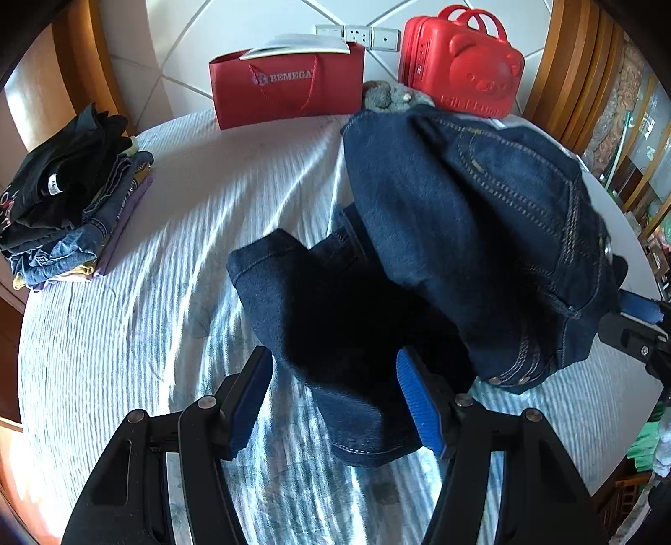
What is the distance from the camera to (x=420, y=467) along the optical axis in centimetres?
15.7

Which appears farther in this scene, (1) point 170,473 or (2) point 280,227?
(2) point 280,227

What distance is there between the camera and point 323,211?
0.915 ft

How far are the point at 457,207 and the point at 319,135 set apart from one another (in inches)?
13.18

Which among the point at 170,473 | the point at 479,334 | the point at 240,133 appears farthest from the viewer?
the point at 240,133

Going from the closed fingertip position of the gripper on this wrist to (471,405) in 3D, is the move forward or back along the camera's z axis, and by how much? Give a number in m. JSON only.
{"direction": "back", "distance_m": 0.062}

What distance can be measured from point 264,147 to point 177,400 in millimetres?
361

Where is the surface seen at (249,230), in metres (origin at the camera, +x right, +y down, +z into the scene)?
(-0.090, -0.060, 0.267)

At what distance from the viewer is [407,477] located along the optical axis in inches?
6.06

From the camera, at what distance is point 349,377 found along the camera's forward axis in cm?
12.3

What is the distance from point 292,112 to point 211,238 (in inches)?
11.46

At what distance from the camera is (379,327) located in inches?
5.67

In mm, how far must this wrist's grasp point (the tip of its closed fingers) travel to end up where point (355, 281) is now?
45

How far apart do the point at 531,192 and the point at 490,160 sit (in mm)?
28

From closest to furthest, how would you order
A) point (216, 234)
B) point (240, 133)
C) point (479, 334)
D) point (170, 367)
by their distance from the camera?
point (479, 334) < point (170, 367) < point (216, 234) < point (240, 133)

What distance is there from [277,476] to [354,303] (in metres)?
0.146

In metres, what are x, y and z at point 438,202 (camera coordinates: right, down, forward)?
(0.053, -0.042, 0.117)

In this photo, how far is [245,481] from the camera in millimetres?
150

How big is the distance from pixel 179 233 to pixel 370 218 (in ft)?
0.810

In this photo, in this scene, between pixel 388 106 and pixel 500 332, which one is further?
pixel 388 106

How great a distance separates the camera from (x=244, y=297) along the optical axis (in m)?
0.146

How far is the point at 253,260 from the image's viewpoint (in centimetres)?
14.5

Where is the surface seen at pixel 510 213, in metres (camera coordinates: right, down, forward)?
(0.096, -0.039, 0.111)

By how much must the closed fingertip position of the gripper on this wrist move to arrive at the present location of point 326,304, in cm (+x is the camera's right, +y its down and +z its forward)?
(-0.3, -2.5, 0.9)

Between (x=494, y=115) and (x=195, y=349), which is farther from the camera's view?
(x=494, y=115)

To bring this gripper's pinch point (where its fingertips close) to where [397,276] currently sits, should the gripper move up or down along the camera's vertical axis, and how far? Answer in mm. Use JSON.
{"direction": "up", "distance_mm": 39}

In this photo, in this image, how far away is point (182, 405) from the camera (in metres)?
0.178
